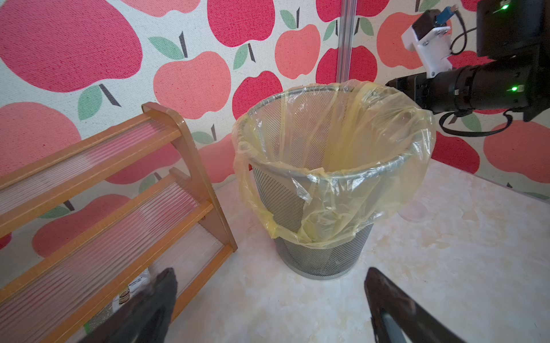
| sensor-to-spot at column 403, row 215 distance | 434 millimetres |
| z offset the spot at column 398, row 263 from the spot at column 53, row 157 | 143 millimetres |
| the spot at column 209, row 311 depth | 349 millimetres |
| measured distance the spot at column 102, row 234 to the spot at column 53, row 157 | 152 millimetres |
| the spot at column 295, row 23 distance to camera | 561 millimetres |
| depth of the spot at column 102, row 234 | 318 millimetres |
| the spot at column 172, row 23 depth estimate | 395 millimetres |
